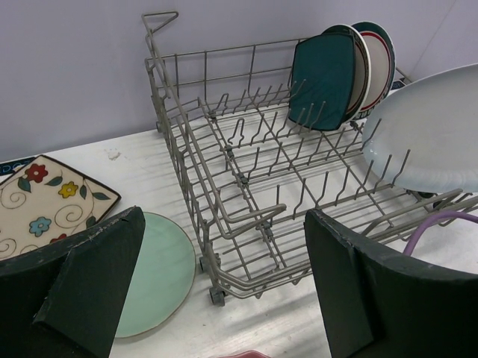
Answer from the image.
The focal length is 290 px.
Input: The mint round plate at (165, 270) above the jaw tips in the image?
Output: No.
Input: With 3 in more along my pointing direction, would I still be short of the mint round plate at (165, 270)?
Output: Yes
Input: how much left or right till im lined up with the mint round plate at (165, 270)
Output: It's 104 mm to the left.
